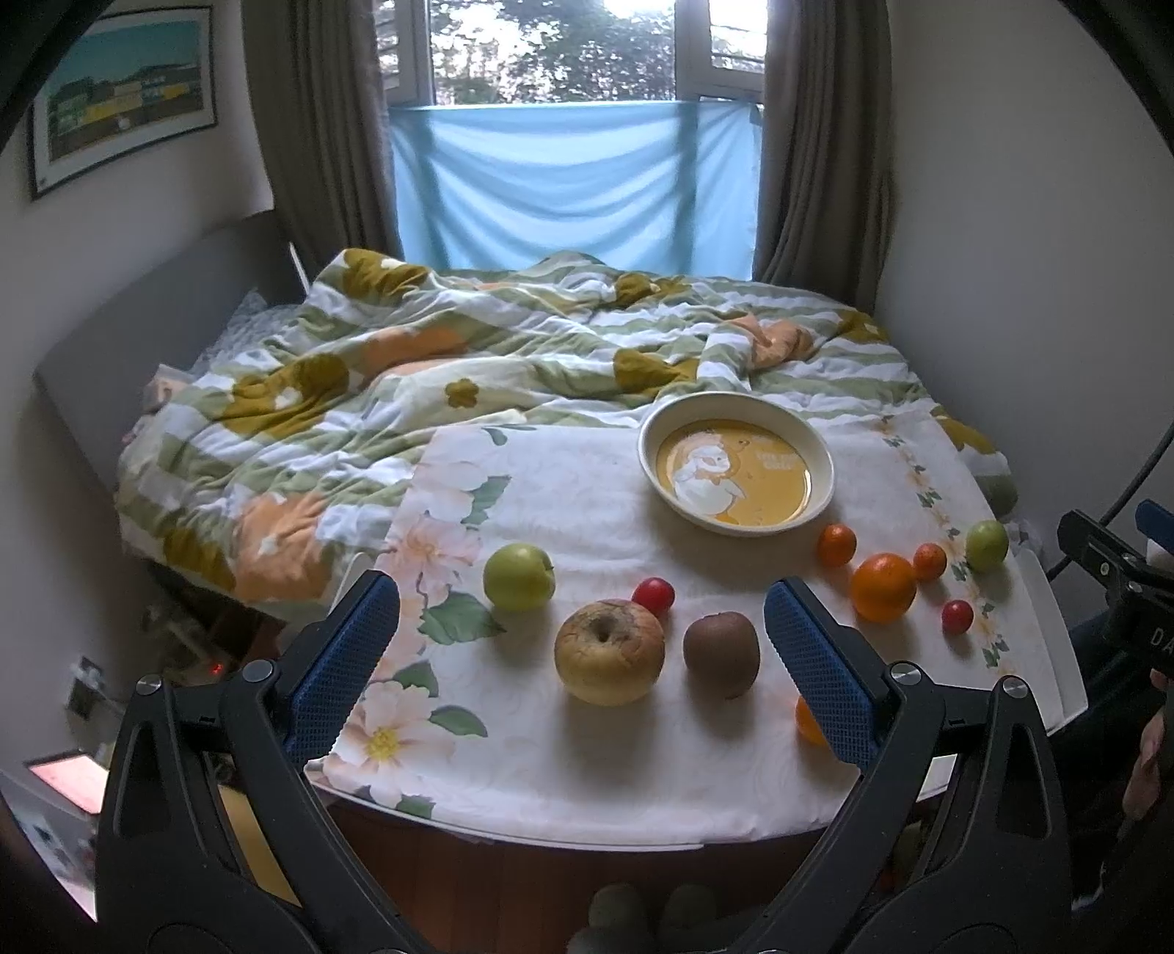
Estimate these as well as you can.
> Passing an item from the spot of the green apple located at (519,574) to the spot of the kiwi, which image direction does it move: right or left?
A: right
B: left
A
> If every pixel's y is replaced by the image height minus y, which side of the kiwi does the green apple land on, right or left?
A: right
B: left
B
